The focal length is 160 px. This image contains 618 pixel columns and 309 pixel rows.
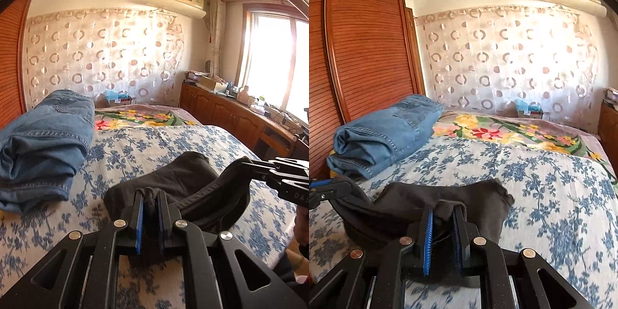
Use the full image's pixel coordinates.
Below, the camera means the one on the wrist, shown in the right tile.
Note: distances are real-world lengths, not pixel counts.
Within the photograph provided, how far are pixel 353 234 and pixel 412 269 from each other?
0.223m

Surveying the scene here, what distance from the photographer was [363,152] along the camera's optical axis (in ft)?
0.968

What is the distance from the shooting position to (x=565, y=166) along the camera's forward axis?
0.326 metres

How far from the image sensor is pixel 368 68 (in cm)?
81.0

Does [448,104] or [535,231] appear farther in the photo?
[448,104]

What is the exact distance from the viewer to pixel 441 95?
2254 millimetres

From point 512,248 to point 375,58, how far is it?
47.15 inches

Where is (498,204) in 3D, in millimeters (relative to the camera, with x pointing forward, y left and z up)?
(217, -51, -69)

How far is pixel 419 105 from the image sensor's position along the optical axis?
44.0 centimetres

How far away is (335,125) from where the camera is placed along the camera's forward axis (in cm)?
70.3

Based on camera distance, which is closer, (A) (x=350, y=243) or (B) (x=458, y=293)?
(B) (x=458, y=293)

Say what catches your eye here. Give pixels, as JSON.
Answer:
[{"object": "slatted wooden wardrobe", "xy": [312, 69]}]

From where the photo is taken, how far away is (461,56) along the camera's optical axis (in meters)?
1.852

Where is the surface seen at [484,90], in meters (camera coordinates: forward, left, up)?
(2.010, -0.283, 0.828)

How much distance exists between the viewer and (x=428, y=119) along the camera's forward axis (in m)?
0.414

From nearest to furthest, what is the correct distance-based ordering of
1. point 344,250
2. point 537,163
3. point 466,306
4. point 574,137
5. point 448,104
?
point 466,306 → point 344,250 → point 537,163 → point 574,137 → point 448,104

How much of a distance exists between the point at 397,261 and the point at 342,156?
0.365 metres

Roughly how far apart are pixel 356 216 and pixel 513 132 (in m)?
1.160
